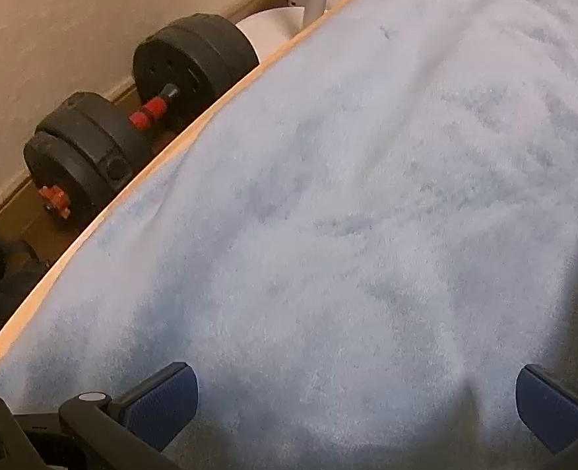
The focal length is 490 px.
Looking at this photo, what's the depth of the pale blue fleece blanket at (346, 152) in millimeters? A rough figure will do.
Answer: 228 mm
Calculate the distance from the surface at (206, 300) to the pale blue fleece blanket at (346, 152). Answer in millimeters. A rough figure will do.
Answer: 96 mm
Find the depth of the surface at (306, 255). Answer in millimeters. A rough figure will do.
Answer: 197 mm
